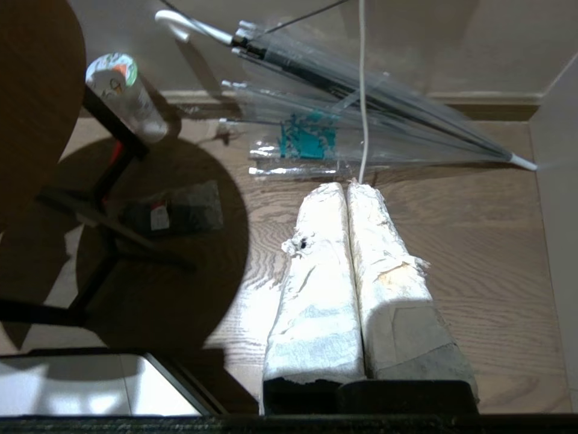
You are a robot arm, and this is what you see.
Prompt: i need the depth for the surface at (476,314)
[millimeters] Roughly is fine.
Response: 712

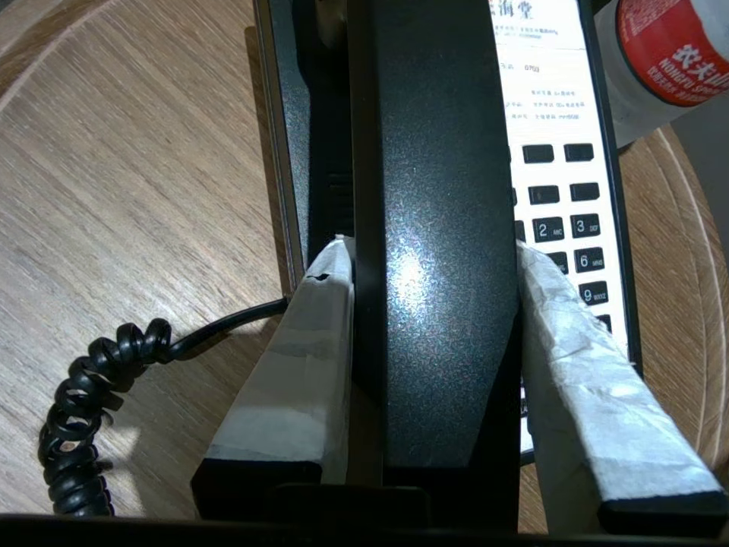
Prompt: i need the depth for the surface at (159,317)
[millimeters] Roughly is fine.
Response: 197

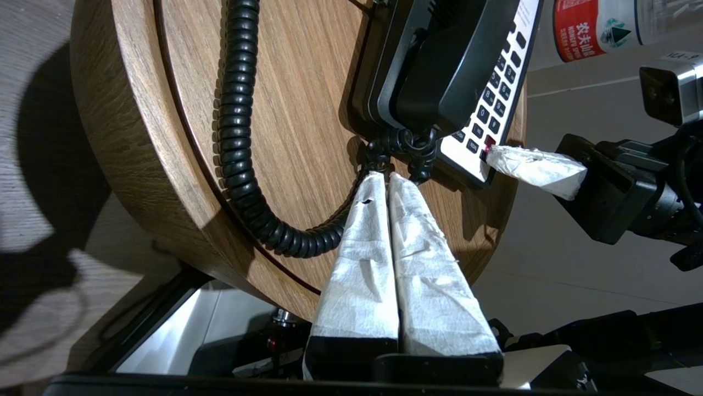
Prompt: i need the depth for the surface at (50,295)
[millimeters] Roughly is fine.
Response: 641

